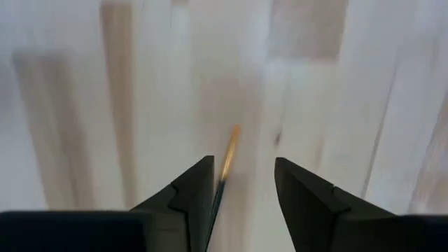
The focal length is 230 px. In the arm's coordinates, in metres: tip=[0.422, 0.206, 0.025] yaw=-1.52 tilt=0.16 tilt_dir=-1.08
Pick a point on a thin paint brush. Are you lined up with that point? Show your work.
Thin paint brush: at (235, 134)
Where the gripper would land: (233, 140)
Offset right in the picture ≈ 0.001 m
Offset up in the picture ≈ 0.004 m
Picture right, in the arm's axes = (cos(yaw), sin(yaw)) = (cos(-1.52), sin(-1.52)) = (0.051, -0.999)
Picture up, in the arm's axes = (-sin(yaw), cos(yaw)) = (0.999, 0.051)
Move = offset right · picture right + offset up · picture up = 0.001 · (0.051, -0.999) + 0.004 · (0.999, 0.051) = (0.004, -0.001) m
Target = tip + move = (0.422, 0.206) + (0.004, -0.001) = (0.426, 0.205) m
Distance to move = √(0.004² + (-0.001)²) = 0.004 m
Lined up (within 0.02 m)? 0.004 < 0.02, so yes
